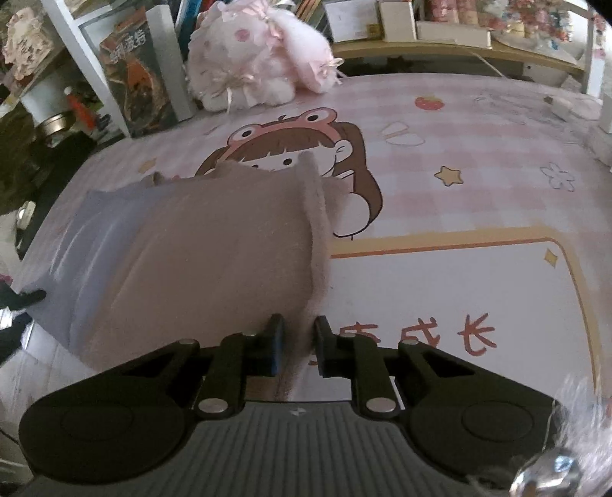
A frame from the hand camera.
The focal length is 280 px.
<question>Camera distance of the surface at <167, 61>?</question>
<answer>35.1 cm</answer>
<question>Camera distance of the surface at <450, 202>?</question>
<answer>19.8 cm</answer>
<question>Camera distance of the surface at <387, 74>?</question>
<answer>34.8 cm</answer>
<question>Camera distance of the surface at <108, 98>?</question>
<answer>42.6 cm</answer>
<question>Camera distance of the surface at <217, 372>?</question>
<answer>6.9 cm</answer>
